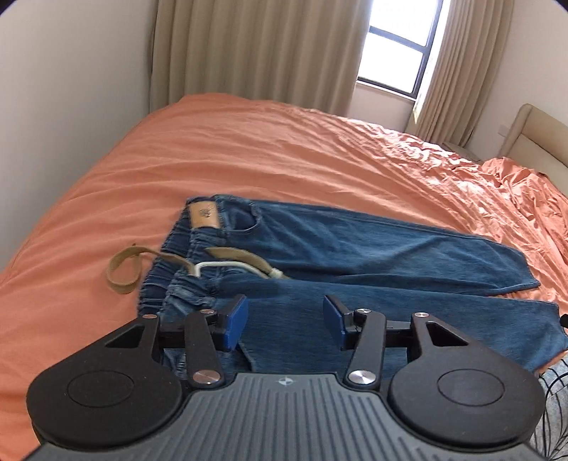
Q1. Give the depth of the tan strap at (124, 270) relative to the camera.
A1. Close to 12.9 inches.

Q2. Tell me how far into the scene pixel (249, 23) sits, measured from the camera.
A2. It's about 49.1 inches away.

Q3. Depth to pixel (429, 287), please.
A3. Depth: 17.1 inches.

